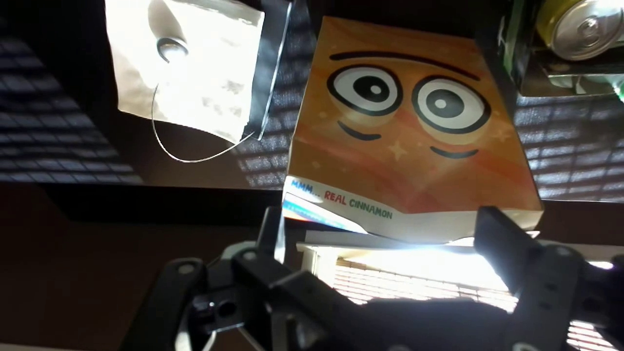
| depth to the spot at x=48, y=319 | 1158 millimeters |
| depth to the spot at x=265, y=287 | 96 millimeters |
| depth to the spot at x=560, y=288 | 91 millimeters |
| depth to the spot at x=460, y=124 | 314 millimeters |
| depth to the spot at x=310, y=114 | 299 millimeters |
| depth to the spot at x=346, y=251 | 1145 millimeters |
